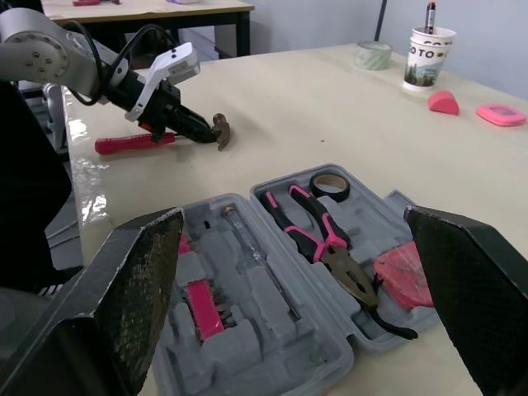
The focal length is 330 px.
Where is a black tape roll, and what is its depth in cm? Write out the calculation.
Pixel: (327, 179)
Edges: (310, 182), (349, 191)
Apparent size = √((349 − 310)² + (191 − 182)²) = 40 px
Real size ≈ 4.1 cm
Distance = focal length × real size ÷ apparent size = 330 × 4.1 ÷ 40 = 33.8 cm
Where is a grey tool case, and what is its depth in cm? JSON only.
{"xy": [266, 354], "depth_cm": 22.0}
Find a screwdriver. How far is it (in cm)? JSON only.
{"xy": [244, 235], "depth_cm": 29.8}
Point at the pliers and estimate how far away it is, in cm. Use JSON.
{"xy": [331, 252], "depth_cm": 28.2}
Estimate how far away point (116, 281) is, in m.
0.061
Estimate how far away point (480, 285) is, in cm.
6.7
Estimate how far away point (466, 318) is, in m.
0.072
